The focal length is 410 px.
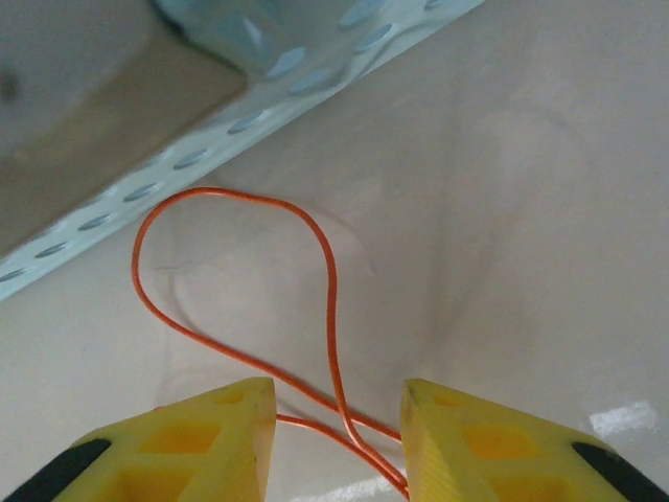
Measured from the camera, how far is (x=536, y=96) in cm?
9.1

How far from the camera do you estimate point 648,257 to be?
0.298ft

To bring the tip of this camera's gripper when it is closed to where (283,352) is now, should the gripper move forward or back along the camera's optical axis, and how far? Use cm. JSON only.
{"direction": "forward", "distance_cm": 2.1}

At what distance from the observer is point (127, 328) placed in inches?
4.97

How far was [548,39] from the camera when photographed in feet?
0.289

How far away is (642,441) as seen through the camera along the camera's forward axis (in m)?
0.098

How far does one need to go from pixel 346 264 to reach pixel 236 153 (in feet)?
0.128

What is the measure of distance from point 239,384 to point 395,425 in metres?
0.049

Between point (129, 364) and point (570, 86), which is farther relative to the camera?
point (129, 364)

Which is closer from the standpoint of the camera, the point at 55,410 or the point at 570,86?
the point at 570,86

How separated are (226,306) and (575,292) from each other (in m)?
0.090

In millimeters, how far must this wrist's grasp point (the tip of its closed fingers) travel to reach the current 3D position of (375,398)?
21

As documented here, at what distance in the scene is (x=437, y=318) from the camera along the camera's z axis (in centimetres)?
10.4

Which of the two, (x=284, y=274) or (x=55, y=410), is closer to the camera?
(x=284, y=274)

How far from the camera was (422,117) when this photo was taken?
9.7cm

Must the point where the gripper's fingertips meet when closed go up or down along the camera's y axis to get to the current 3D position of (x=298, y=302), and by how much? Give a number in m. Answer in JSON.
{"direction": "up", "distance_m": 0.020}

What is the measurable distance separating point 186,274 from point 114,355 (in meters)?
0.039

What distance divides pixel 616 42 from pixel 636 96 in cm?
1.2

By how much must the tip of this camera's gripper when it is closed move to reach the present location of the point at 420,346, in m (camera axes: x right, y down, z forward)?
(0.021, -0.009, 0.012)

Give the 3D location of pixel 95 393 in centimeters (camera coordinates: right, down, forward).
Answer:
(-7.8, 4.7, 13.4)

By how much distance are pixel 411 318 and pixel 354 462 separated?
0.046 meters

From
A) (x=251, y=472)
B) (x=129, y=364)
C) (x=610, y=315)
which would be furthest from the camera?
(x=129, y=364)

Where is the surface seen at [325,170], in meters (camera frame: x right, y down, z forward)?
(-0.002, -0.020, 0.104)

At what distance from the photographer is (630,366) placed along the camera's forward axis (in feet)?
0.313

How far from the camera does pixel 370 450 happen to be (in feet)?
0.374

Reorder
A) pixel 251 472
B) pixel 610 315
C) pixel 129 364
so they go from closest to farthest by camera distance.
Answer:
pixel 251 472 < pixel 610 315 < pixel 129 364

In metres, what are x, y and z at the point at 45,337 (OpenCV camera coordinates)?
(-0.095, 0.029, 0.134)
